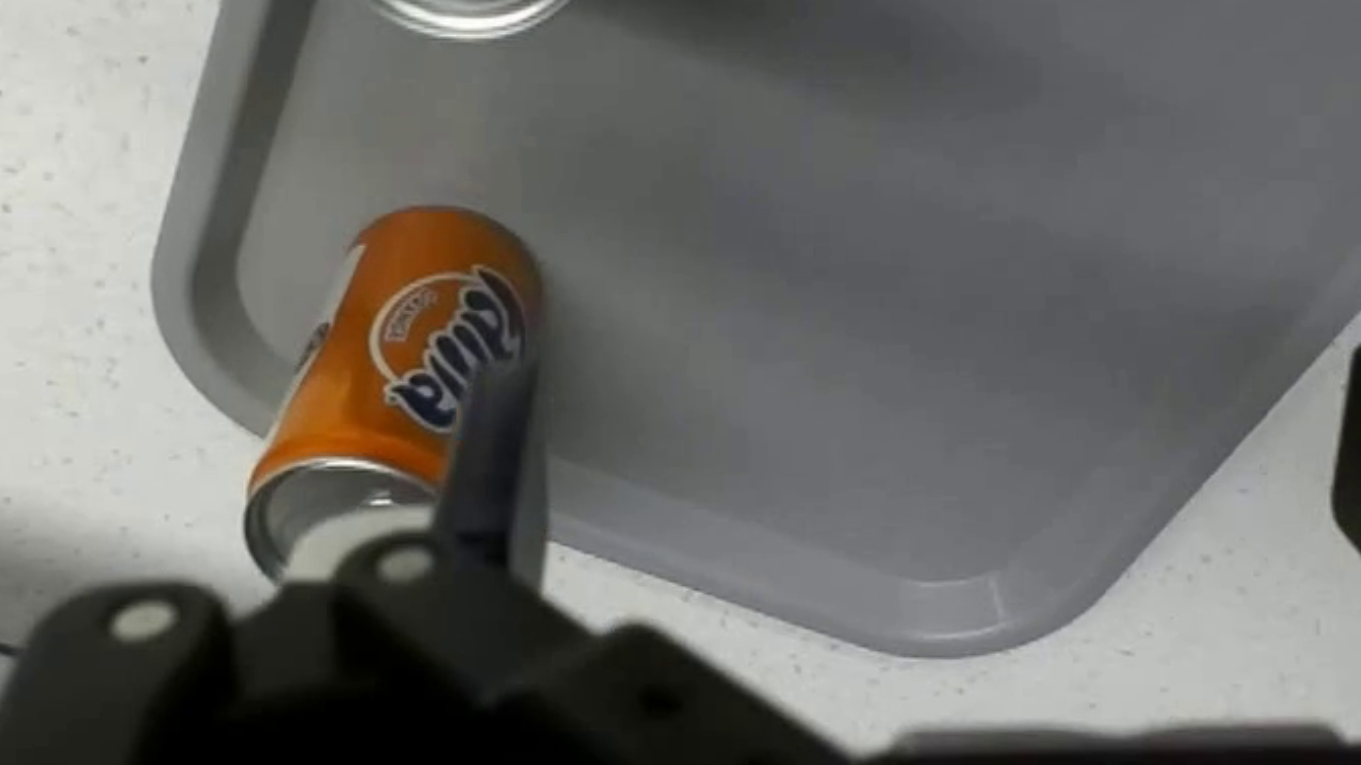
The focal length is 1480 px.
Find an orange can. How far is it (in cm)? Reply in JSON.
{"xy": [431, 315], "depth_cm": 37.3}
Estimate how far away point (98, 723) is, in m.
0.094
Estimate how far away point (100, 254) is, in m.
0.438
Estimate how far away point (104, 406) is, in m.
0.472
